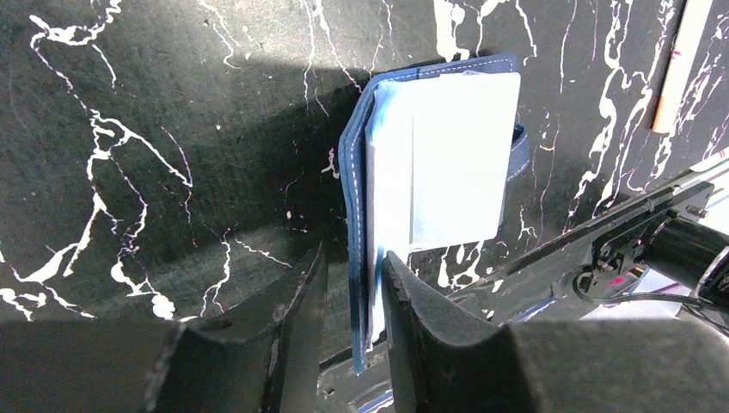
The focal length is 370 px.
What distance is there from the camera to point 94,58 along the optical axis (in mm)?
118

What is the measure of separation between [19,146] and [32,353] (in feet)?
0.405

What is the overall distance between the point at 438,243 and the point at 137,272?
151mm

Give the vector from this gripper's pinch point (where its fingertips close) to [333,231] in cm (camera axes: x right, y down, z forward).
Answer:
(-1.0, -0.6, 4.7)

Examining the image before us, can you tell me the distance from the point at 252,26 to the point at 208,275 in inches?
4.30

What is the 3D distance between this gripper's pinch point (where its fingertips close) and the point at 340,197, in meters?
0.046

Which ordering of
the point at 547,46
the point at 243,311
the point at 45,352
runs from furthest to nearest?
the point at 547,46 > the point at 243,311 > the point at 45,352

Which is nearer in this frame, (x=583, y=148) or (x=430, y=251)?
(x=430, y=251)

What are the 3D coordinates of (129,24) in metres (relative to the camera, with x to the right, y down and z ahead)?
(-0.074, -0.060, 0.118)

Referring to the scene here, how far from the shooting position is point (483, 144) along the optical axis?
0.184m

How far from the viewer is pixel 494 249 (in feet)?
0.907

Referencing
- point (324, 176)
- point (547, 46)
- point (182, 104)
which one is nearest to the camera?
point (182, 104)

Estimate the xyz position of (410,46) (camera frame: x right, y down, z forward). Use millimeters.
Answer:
(24, -75, 169)

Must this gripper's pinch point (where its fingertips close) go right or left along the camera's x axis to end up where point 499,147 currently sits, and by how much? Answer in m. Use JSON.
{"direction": "right", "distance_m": 0.073}

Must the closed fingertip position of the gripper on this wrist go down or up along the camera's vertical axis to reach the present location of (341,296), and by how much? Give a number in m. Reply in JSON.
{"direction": "down", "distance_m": 0.034}

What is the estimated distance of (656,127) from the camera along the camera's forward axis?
0.303 m

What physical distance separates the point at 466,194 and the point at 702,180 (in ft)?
1.285

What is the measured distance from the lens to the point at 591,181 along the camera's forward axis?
30.0 centimetres

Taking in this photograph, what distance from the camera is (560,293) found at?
36.9 centimetres

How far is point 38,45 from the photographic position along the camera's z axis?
110 mm

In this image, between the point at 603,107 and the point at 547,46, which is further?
the point at 603,107

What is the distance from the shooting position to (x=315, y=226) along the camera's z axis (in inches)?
7.45

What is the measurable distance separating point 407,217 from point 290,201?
2.39 inches

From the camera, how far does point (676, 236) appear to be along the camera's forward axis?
0.369 metres

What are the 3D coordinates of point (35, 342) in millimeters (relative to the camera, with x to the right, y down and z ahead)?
(-29, 12, 33)

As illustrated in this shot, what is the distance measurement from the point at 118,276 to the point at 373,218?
0.110 metres
